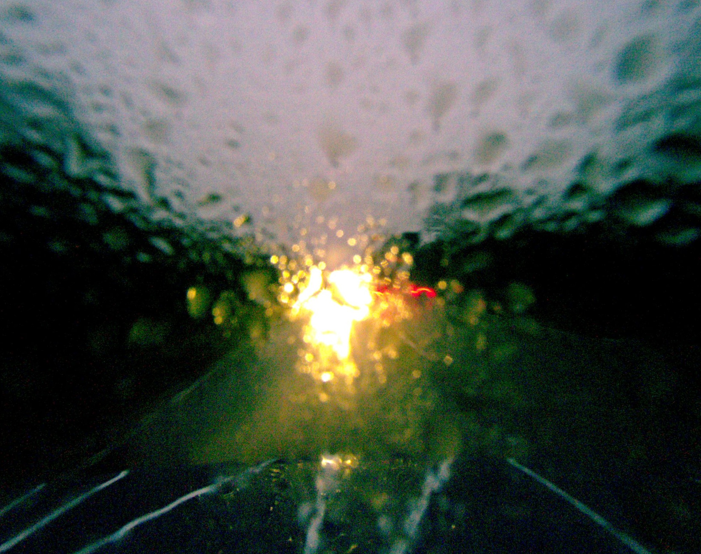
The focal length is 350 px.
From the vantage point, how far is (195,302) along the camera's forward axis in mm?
17636

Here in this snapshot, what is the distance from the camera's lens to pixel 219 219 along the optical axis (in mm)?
36147

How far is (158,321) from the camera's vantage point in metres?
12.6

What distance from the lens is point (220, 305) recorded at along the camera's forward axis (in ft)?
66.7

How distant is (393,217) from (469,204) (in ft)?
44.2

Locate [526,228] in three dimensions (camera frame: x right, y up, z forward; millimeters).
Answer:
(9767, 2700, 20054)

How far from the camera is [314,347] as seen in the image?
848 centimetres

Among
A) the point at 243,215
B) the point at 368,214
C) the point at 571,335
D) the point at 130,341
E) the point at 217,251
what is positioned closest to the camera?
the point at 571,335

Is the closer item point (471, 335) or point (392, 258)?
point (471, 335)

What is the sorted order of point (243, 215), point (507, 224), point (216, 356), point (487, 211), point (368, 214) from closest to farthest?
point (216, 356)
point (368, 214)
point (507, 224)
point (243, 215)
point (487, 211)

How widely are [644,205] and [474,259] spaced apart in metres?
14.0

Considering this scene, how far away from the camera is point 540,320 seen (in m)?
13.2

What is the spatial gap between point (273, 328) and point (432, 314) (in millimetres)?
7020

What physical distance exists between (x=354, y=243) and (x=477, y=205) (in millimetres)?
19746

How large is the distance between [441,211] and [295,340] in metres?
29.4

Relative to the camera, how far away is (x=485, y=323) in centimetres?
1179

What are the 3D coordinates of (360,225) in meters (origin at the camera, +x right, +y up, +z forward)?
(0.44, 2.67, 18.17)

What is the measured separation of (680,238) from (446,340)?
7397 millimetres

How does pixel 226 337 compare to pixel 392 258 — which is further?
pixel 392 258

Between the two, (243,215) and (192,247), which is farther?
(243,215)

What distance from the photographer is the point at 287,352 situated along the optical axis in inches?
310

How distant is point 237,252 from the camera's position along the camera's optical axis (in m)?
26.3

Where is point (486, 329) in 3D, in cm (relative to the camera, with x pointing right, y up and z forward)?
(399, -156, 1050)
